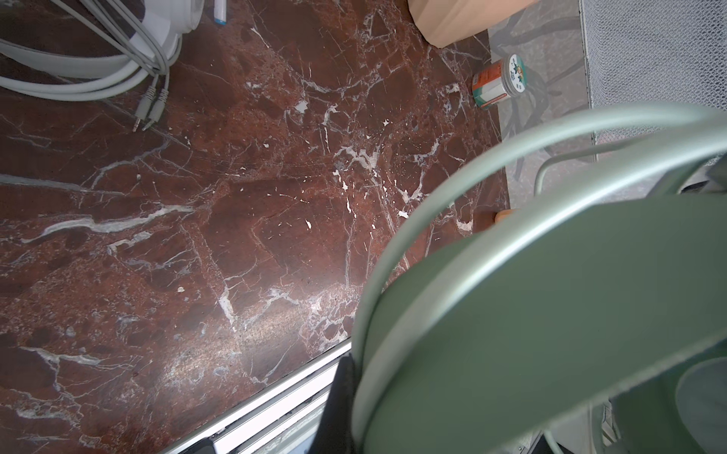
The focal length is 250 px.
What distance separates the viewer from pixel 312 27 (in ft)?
1.239

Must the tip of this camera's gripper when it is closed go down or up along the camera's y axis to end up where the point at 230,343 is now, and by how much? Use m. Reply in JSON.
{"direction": "down", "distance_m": 0.083}

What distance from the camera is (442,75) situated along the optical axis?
1.797 feet

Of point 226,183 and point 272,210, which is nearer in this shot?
point 226,183

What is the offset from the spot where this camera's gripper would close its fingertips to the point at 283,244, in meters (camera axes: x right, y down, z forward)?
(-0.108, -0.027, 0.255)

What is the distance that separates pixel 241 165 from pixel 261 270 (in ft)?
0.420

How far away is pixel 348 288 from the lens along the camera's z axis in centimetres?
40.7

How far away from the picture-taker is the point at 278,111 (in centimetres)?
34.7

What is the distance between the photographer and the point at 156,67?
24.4 cm

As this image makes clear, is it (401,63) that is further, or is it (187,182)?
(401,63)

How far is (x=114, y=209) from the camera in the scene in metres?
0.254

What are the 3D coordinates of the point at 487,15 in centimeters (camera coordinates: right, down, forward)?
(21.4, -33.5, 43.3)

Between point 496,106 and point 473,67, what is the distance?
120 millimetres

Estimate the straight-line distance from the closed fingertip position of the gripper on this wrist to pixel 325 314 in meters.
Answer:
0.303

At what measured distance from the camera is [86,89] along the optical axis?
0.215 m

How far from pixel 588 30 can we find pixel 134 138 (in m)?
0.837

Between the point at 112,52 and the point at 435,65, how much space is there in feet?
1.686

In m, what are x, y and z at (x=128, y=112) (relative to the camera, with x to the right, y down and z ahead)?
(-0.239, -0.109, 0.260)

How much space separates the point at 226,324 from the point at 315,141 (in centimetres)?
25.8

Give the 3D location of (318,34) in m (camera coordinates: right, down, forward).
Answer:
(-0.066, -0.269, 0.383)

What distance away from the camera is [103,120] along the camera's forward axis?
25.0 centimetres

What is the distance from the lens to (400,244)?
0.266ft

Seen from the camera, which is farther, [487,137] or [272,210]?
[487,137]

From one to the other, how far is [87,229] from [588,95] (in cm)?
88.7

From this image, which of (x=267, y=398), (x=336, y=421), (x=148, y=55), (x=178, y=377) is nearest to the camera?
(x=336, y=421)

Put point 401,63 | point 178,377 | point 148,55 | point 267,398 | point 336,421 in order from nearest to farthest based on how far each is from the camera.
1. point 336,421
2. point 148,55
3. point 178,377
4. point 267,398
5. point 401,63

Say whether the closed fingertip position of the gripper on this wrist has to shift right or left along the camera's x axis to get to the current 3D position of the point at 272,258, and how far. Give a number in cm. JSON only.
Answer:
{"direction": "left", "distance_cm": 11.9}
